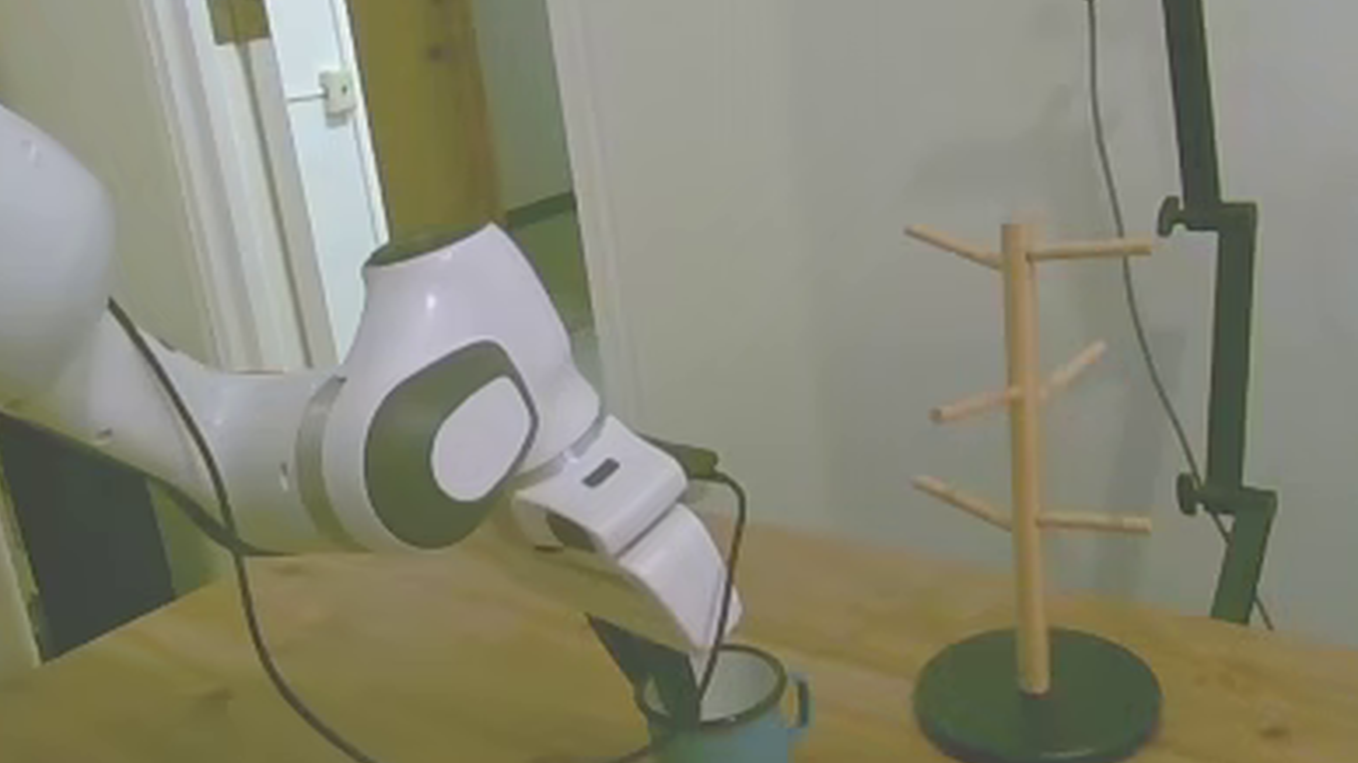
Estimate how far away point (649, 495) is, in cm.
71.5
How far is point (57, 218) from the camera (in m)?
0.497
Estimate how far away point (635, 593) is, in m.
0.743
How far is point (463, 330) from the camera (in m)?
0.682
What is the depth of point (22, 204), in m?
0.485
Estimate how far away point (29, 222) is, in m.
0.487
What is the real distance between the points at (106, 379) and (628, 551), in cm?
26.8
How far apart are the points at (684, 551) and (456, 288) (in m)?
0.182
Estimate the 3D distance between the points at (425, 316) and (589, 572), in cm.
19.1
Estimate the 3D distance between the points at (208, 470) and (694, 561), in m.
0.252
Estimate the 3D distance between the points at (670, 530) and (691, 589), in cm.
3.3
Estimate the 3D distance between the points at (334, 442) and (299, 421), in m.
0.032
